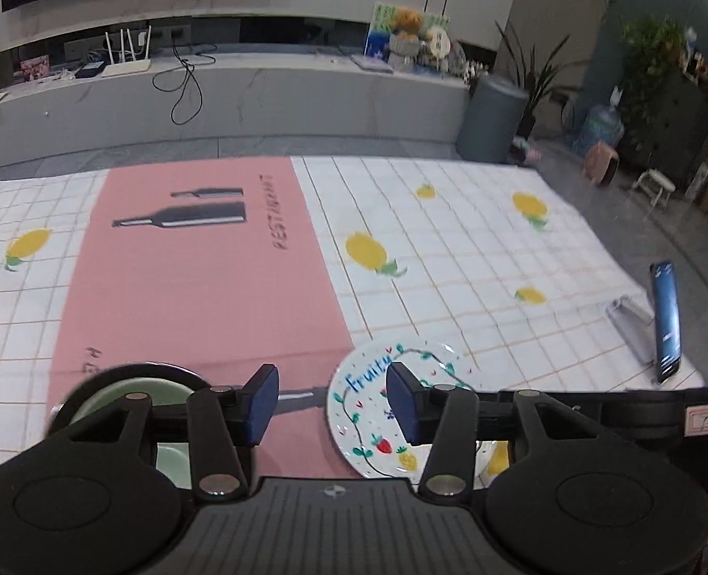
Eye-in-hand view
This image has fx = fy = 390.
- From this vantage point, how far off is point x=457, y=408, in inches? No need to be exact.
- about 4 in
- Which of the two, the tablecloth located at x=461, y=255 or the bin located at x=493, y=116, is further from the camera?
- the bin
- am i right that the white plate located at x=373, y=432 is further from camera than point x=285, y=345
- nope
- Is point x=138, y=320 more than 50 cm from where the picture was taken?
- nope
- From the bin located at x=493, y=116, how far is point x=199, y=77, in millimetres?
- about 1208 mm
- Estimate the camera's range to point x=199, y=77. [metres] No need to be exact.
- about 1.20 m
